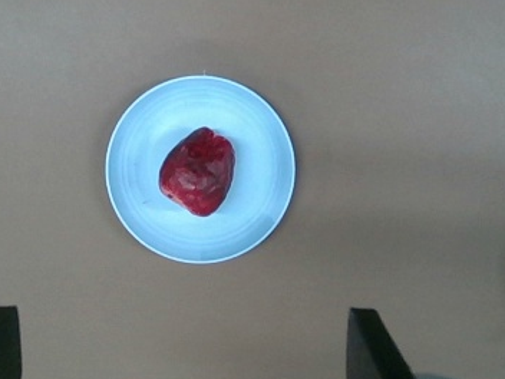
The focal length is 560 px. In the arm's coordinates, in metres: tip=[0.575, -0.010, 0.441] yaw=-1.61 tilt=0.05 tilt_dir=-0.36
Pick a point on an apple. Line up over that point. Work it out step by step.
Apple: pixel (198, 172)
Where the gripper would land: (201, 188)
Gap right in the image ≈ -0.002 m
Gap up in the image ≈ 0.013 m
Image right, in the arm's axes = (cos(yaw), sin(yaw)) = (cos(-1.61), sin(-1.61)) = (-0.039, -0.999)
Image up, in the arm's axes = (-sin(yaw), cos(yaw)) = (0.999, -0.039)
Move = gap right * image right + gap up * image up = -0.002 * (-0.039, -0.999) + 0.013 * (0.999, -0.039) = (0.013, 0.001) m
New position = tip + move = (0.575, -0.010) + (0.013, 0.001) = (0.588, -0.009) m
Length of the move = sqrt(0.013^2 + 0.001^2) = 0.013 m
Already lined up (within 0.02 m)? 0.013 < 0.02, so yes
